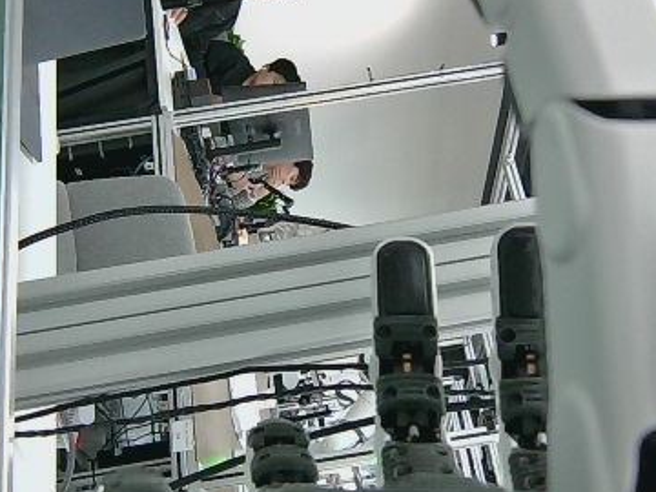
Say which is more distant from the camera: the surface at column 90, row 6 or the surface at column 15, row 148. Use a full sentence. Of the two, the surface at column 90, row 6 and the surface at column 15, row 148, the farther is the surface at column 90, row 6.
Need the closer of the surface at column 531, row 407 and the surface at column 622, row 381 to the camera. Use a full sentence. From the camera's viewpoint, the closer of the surface at column 531, row 407 and the surface at column 622, row 381 is the surface at column 622, row 381.
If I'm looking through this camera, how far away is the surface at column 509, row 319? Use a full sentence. From the viewpoint of this photo, the surface at column 509, row 319 is 8.4 in away.
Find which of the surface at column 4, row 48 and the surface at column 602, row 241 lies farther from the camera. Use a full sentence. Of the pair the surface at column 4, row 48 and the surface at column 602, row 241, the one farther out is the surface at column 4, row 48.
